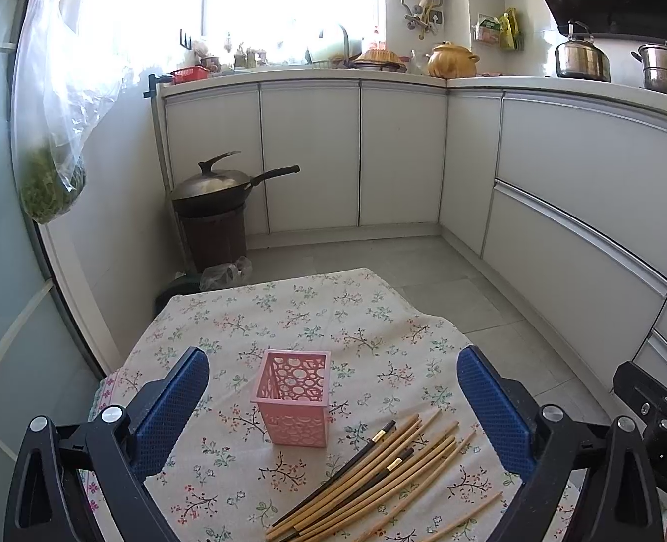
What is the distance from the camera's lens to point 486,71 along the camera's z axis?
1257mm

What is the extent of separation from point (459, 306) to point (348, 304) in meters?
0.60

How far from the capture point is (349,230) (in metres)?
1.40

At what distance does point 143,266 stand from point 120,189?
271 mm

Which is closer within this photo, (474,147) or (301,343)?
(301,343)

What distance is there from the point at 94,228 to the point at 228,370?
51.7 cm

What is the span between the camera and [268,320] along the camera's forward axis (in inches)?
21.01

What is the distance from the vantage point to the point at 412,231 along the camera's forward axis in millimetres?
1451

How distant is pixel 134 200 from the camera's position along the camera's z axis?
801mm

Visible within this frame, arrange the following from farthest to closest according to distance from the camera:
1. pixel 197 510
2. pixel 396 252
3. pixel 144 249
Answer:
pixel 396 252 → pixel 144 249 → pixel 197 510

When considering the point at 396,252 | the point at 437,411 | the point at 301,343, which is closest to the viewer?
the point at 437,411

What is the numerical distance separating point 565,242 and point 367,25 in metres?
1.61

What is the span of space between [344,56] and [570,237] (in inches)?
53.41

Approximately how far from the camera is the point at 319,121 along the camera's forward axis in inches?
44.28

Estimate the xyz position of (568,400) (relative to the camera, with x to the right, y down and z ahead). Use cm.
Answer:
(63.9, 35.6, 59.4)

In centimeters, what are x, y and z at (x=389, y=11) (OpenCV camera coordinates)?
(33.0, -153.8, 130.0)

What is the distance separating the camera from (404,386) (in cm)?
40.9

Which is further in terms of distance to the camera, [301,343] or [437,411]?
[301,343]

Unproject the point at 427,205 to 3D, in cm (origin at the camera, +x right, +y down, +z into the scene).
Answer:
(44.9, -31.3, 139.1)

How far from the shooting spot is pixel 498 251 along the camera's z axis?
99.8cm

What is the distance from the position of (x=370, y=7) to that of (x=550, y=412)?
2043 mm

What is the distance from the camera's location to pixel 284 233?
4.444ft

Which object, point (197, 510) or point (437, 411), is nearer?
point (197, 510)
